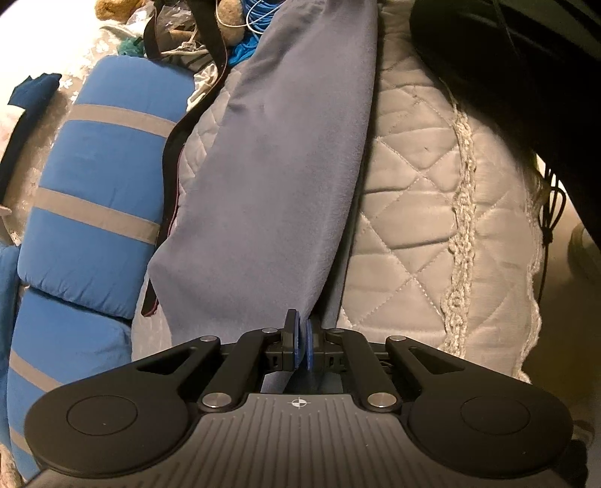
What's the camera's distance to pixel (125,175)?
Around 474mm

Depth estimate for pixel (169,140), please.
Around 492mm

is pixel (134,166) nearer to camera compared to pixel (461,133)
No

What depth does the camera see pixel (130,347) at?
Around 480mm

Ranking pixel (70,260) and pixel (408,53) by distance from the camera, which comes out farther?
Pixel (70,260)

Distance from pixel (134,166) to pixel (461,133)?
Around 563mm

